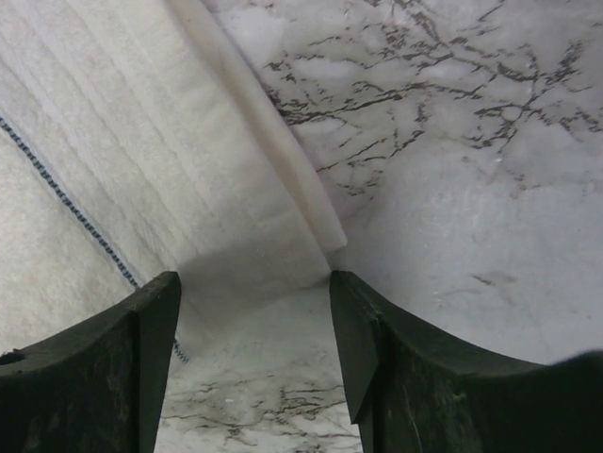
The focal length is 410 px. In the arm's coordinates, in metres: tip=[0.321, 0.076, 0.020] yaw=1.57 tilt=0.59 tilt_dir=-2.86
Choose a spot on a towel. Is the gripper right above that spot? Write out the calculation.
Towel: pixel (90, 164)
Going straight down, the gripper lands at: (260, 271)
Offset right in the picture ≈ -0.063 m
Offset up in the picture ≈ 0.040 m
Picture right, in the arm's axes = (cos(yaw), sin(yaw)) = (cos(1.57), sin(1.57)) = (0.001, 1.000)
Picture up, in the arm's axes = (-sin(yaw), cos(yaw)) = (-1.000, 0.001)
Move = offset right × picture right + offset up × picture up = -0.063 × (0.001, 1.000) + 0.040 × (-1.000, 0.001) = (-0.040, -0.063) m
Target = tip + move = (0.321, 0.076) + (-0.040, -0.063) = (0.281, 0.013) m
Length of the move = √((-0.040)² + (-0.063)²) = 0.075 m
Lined up (within 0.02 m)? 0.075 ≥ 0.02, so no
